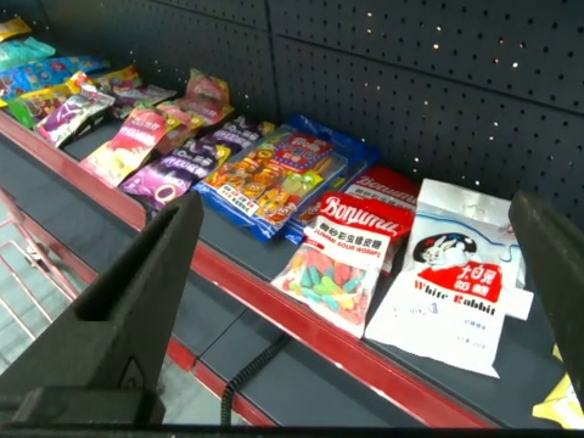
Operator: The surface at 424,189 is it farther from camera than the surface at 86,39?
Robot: nope
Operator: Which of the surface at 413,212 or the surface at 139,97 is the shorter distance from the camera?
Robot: surface at 413,212
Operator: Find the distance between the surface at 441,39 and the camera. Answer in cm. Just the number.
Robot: 48.4
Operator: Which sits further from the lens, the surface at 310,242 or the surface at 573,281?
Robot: surface at 310,242
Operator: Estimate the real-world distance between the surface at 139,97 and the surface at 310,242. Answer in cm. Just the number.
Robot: 57.7
